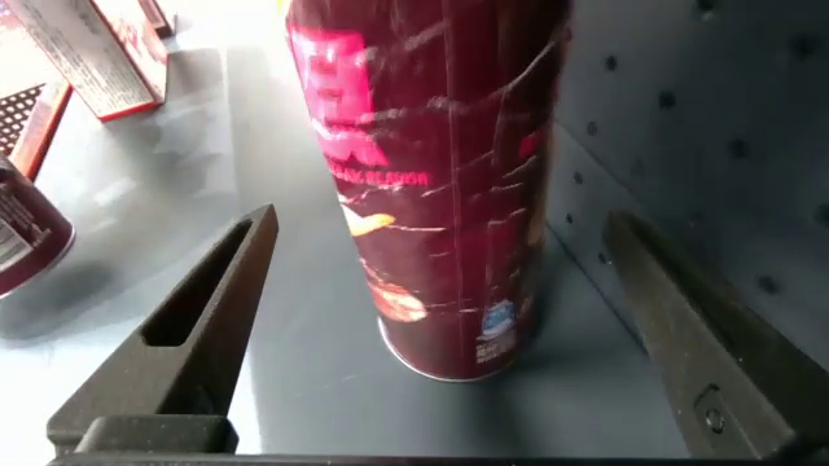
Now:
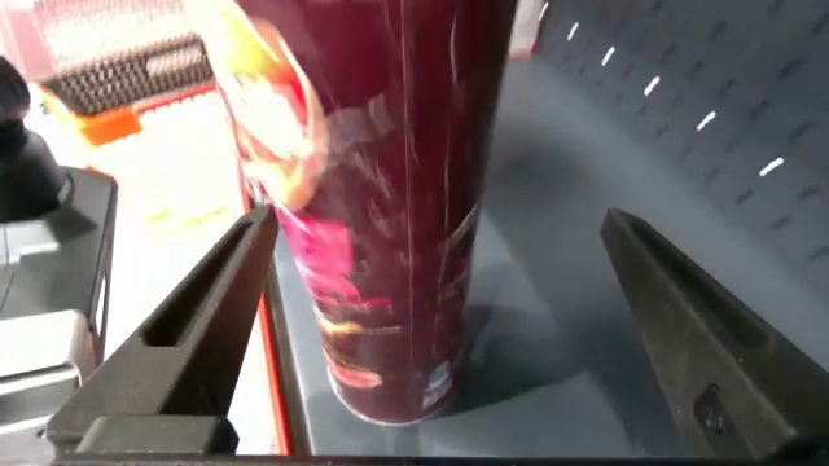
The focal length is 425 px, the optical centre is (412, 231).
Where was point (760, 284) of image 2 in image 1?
[619, 407]
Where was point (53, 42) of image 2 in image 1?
out of view
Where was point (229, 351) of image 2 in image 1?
on the gripper
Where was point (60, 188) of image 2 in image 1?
out of view
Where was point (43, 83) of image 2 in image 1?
out of view
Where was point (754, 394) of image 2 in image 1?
on the gripper
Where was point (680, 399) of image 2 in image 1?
on the gripper
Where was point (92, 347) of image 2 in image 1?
out of view
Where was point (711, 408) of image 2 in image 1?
on the gripper
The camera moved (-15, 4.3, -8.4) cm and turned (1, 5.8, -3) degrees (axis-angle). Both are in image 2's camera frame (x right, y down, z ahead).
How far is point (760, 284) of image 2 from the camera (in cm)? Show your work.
Same point in image 1: (619, 407)
Lens distortion: small
Corrected for the turn = (619, 407) rotated by (-1, -5.8, 3) degrees = (560, 417)
Disparity in x = 560 - 760 = -200 px
Pixels from centre = 560 - 412 = 148 px
Depth = (focal length * move right - pixels from centre * move ahead) / disparity = (425 * (-15) - 148 * (-8.4)) / (-200) = (-6375 - (-1243.2)) / (-200) = -5131.8 / (-200) = 25.7 cm
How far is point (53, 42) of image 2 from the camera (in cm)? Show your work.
Same point in image 1: out of view, so can't triangulate
Depth by eye: about 59.1 cm
